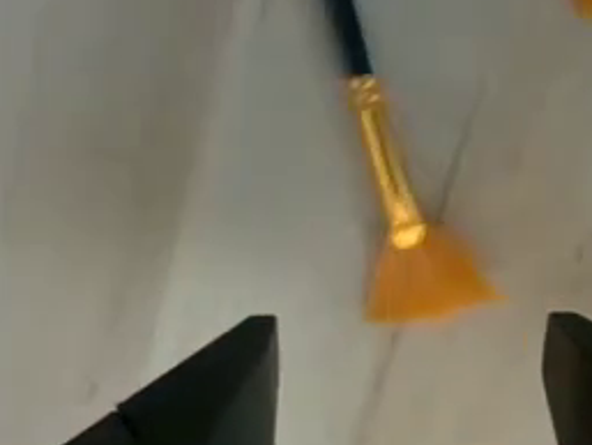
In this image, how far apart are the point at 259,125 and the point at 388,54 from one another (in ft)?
0.085

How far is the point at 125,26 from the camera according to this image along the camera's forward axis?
0.129 metres

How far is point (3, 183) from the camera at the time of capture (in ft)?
0.445

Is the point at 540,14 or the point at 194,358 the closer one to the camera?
the point at 194,358

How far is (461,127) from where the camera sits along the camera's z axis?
0.135m

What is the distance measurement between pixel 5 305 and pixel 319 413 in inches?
2.45

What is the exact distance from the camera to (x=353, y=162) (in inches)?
5.35

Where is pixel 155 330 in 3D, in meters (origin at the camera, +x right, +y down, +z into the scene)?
(-0.026, 0.020, 0.143)

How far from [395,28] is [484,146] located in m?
0.027

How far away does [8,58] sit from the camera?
0.427 feet

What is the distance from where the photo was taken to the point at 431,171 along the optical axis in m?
0.137

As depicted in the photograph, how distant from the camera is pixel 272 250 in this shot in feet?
0.459

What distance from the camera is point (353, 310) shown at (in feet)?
0.471

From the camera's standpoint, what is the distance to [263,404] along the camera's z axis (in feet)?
0.317

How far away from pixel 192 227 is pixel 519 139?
62 mm

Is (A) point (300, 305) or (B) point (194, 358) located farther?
(A) point (300, 305)

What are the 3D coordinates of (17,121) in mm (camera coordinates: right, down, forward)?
(-47, -17, 133)

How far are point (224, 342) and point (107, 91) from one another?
5.7 centimetres

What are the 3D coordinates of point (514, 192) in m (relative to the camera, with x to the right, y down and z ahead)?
(0.041, -0.006, 0.139)

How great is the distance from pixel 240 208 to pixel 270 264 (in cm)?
1.2

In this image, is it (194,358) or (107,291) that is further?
(107,291)
